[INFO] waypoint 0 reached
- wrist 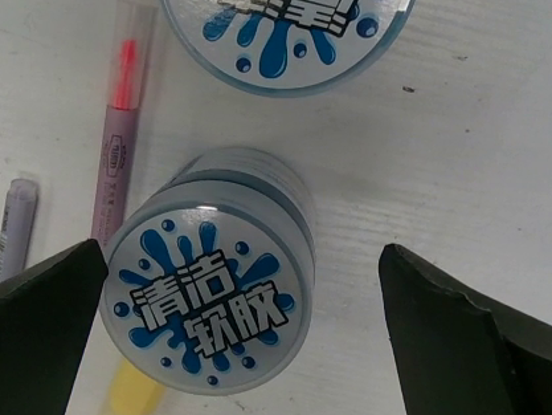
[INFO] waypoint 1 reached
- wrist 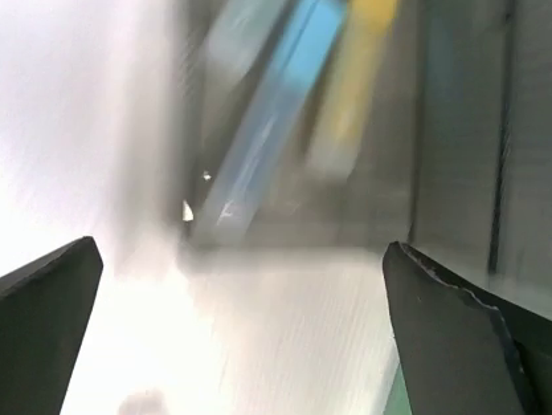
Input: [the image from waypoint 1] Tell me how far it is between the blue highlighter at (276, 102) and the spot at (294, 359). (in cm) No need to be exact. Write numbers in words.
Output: Fourteen centimetres.
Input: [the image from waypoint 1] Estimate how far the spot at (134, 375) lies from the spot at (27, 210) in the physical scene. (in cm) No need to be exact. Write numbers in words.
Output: Ten centimetres.
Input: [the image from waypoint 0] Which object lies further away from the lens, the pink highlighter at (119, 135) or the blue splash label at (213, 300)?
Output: The pink highlighter.
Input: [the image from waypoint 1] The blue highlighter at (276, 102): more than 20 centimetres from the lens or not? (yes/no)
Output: Yes.
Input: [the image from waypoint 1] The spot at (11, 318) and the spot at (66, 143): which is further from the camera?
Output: The spot at (66, 143).
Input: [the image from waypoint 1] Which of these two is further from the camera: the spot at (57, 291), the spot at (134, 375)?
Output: The spot at (134, 375).
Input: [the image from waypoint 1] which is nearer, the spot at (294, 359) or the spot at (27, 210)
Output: The spot at (27, 210).
